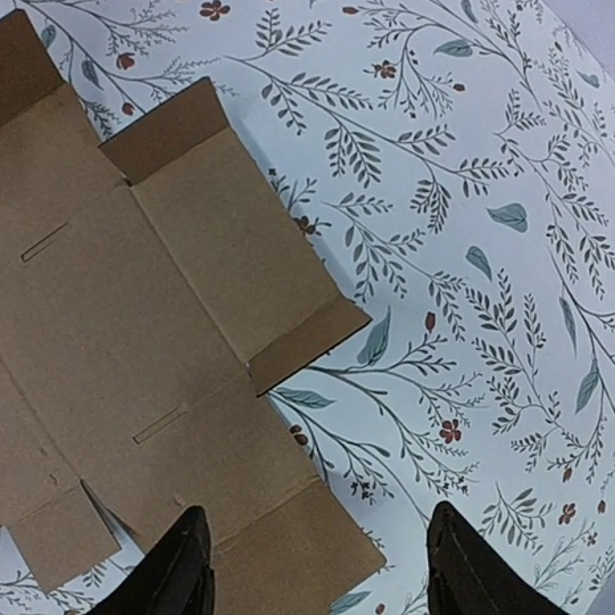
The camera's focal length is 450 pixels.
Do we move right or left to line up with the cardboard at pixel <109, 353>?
Left
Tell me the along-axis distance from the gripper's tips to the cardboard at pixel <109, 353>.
10.8 cm
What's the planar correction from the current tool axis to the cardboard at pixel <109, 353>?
Left: 9.8 cm; down: 2.2 cm
